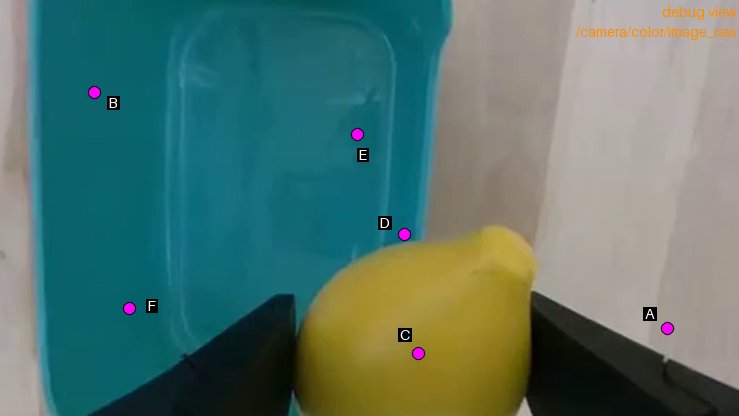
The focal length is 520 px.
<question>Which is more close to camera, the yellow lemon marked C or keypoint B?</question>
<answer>The yellow lemon marked C.</answer>
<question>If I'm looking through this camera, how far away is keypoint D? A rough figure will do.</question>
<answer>About 18 cm.</answer>
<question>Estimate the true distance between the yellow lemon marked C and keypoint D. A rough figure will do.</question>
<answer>About 9 cm.</answer>
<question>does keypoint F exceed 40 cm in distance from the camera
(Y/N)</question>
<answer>N.</answer>
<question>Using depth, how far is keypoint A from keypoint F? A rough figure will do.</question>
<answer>About 20 cm.</answer>
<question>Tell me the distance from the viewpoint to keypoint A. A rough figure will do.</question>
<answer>About 20 cm.</answer>
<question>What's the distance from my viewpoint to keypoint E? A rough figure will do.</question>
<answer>About 19 cm.</answer>
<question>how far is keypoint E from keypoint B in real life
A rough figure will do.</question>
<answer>About 9 cm.</answer>
